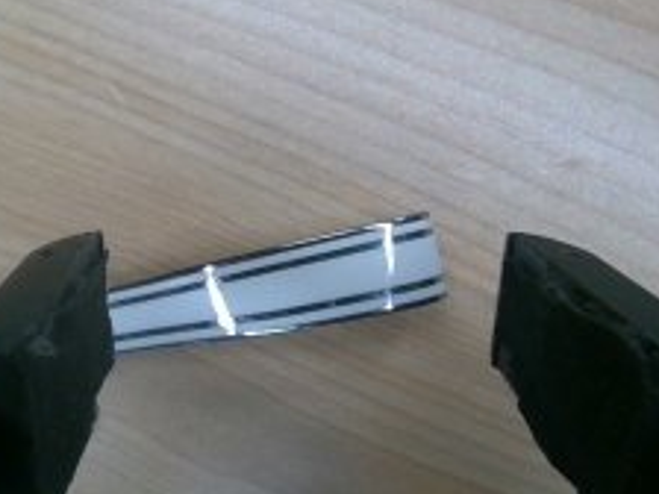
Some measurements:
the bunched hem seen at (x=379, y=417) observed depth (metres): bunched hem not found
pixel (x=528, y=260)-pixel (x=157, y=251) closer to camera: pixel (x=528, y=260)
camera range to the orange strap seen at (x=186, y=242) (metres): no orange strap visible
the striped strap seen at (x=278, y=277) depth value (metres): 0.128
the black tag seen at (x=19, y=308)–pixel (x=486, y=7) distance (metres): not in the image
